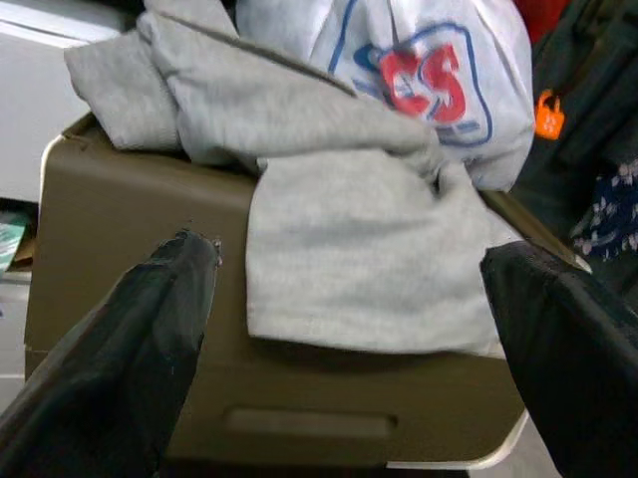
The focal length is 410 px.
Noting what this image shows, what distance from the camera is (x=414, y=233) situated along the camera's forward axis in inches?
9.08

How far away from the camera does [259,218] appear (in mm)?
227

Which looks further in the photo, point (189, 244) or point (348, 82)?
point (348, 82)

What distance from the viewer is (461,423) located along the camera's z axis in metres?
0.330

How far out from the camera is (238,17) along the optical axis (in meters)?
0.351

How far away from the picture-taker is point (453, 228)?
0.784 ft

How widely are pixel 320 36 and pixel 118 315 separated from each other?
0.308 m

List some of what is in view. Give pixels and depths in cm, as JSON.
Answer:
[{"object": "hanging cloth", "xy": [359, 240], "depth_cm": 22.7}]

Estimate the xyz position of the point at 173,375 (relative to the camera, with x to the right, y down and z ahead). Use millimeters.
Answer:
(-26, 25, 75)

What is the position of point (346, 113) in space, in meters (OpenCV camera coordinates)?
(0.020, -0.081, 0.264)

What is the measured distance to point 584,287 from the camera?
0.071 metres

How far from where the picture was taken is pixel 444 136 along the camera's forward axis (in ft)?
1.104

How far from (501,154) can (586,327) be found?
13.87 inches

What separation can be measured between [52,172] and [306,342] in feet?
0.514

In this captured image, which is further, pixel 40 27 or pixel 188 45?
pixel 40 27

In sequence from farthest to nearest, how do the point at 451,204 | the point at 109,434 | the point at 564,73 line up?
the point at 564,73 > the point at 451,204 > the point at 109,434

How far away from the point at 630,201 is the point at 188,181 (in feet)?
3.077

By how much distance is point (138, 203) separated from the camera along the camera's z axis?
220 millimetres
